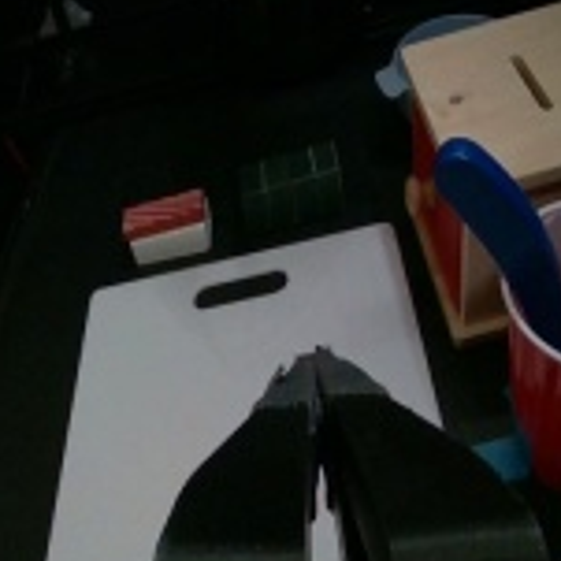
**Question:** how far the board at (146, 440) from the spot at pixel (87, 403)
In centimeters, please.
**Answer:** Around 6.4 cm, point to point.

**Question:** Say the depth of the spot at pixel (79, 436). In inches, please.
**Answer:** That's 17.0 in.

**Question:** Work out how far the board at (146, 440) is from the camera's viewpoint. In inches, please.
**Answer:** Close to 16.5 in.

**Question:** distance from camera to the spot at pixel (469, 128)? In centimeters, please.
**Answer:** I'd estimate 38.2 cm.

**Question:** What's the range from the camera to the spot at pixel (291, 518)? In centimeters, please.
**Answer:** 7.9 cm or so.

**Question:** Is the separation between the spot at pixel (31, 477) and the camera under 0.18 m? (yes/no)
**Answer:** no

